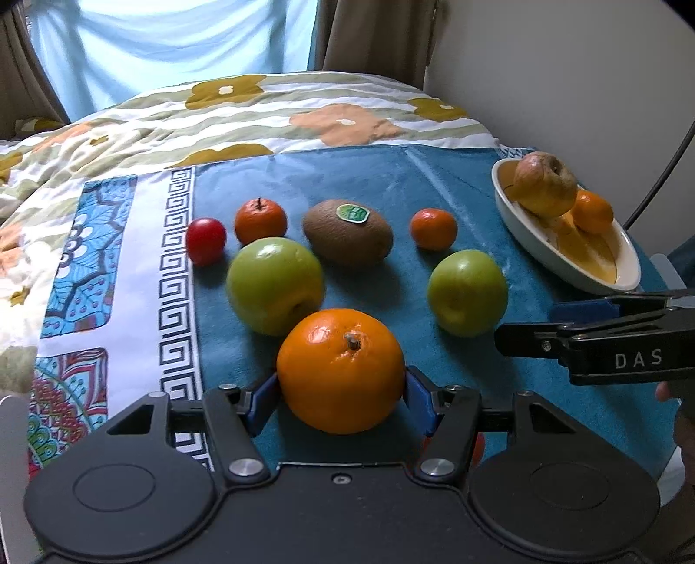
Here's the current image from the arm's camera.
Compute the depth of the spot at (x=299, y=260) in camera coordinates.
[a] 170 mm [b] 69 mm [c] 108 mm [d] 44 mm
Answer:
[a]
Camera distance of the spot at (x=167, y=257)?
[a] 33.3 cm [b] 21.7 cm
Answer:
[b]
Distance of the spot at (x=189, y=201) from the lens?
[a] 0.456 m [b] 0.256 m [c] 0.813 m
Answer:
[b]
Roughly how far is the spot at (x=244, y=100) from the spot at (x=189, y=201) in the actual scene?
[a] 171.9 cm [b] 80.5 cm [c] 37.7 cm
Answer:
[b]
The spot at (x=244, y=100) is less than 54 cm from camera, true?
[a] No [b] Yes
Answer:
[a]
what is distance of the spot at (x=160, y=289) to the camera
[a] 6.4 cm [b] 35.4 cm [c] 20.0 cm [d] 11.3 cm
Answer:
[c]
